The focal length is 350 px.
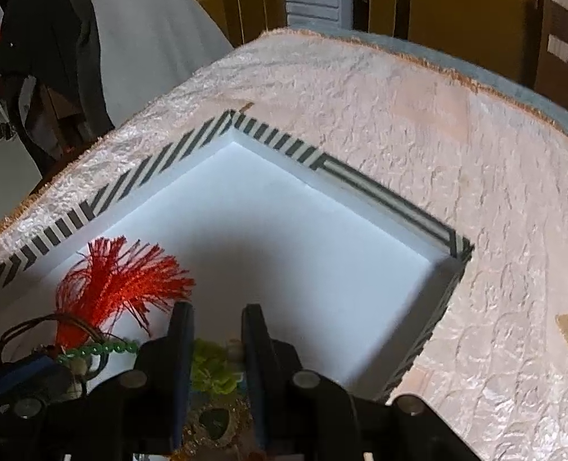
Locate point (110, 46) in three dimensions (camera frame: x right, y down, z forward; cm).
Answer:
(-37.9, -43.0, 63.7)

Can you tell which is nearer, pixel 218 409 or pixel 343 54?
pixel 218 409

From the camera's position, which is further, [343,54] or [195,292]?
[343,54]

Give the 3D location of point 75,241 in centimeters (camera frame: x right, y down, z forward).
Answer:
(-15.5, 0.9, 22.4)

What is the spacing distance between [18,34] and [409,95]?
2.925 ft

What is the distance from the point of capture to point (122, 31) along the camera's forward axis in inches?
24.42

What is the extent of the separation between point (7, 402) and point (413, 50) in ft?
2.062

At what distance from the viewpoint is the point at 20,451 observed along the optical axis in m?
0.040

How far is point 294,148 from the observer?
263 mm

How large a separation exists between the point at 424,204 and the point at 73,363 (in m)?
0.280

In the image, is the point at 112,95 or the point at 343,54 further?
the point at 112,95

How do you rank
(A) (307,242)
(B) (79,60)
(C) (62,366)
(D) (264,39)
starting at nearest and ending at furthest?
(C) (62,366)
(A) (307,242)
(D) (264,39)
(B) (79,60)

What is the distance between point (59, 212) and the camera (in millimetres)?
256

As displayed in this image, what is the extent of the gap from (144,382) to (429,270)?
207 millimetres

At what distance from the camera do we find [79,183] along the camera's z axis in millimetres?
278

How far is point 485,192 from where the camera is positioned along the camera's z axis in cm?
28.1

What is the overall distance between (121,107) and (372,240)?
0.712 m

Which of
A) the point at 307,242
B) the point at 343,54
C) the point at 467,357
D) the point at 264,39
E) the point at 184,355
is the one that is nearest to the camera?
the point at 184,355

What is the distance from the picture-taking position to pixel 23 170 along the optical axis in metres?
1.459

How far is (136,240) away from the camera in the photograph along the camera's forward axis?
0.239 metres

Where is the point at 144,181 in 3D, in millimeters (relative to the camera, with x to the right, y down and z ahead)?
(-108, -39, 253)

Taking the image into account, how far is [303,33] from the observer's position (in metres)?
0.502

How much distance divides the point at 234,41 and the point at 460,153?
95.1 centimetres
